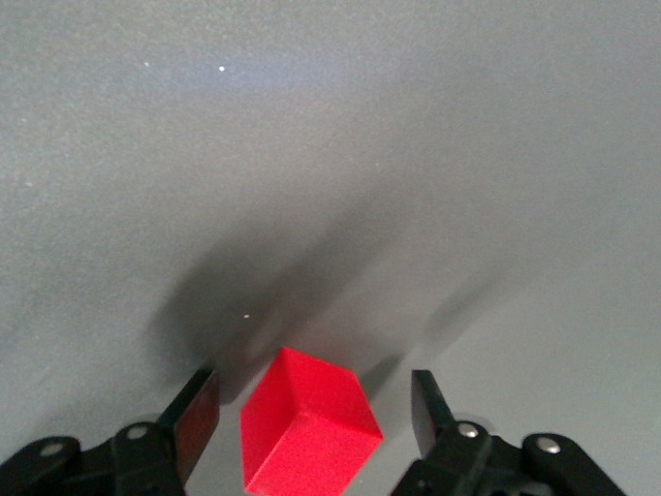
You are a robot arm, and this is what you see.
The distance between the camera and the point at 592,28 comes out to 0.14 meters.
The distance between the lens and the point at 167,89 is 0.11 meters.
Along the optical axis, the point at 425,168 is offset behind the point at 76,278 by 0.02 meters.
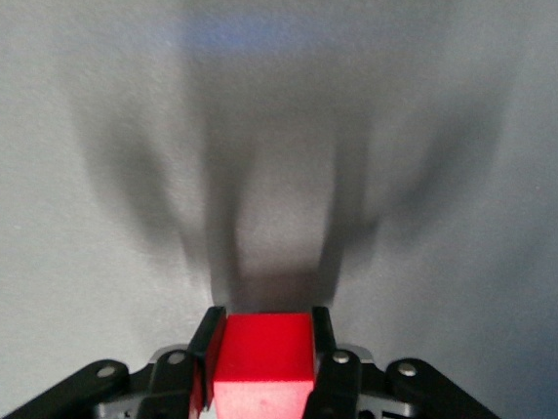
The distance between the camera and the point at 380,265 comes out to 0.16 meters.
The distance between the lens and the point at 323,37 is 0.11 meters.
Along the optical axis, the point at 451,290 is offset behind the point at 523,62 by 0.05 meters.
